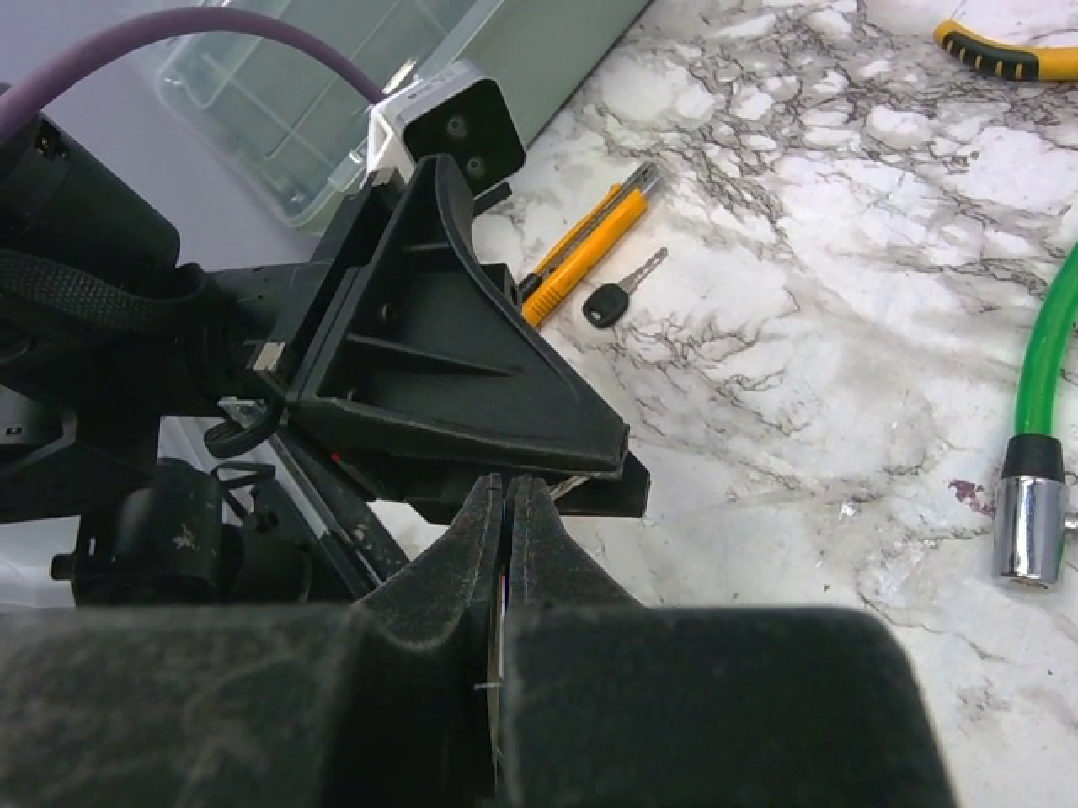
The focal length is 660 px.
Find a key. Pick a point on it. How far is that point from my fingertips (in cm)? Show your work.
Where the fingertips would meet: at (518, 495), depth: about 14.9 cm
Key: at (603, 307), depth: about 40.5 cm
Ahead = object depth - fingertip depth = 40.5 - 14.9 = 25.6 cm
Right of the fingertips: about 4.2 cm
Down from the fingertips: about -8.2 cm
Distance = sqrt(ahead^2 + right^2 + down^2) = sqrt(25.6^2 + 4.2^2 + (-8.2)^2) = 27.2 cm
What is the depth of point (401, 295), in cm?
19.5
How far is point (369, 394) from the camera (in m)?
0.18
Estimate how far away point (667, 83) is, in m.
0.46
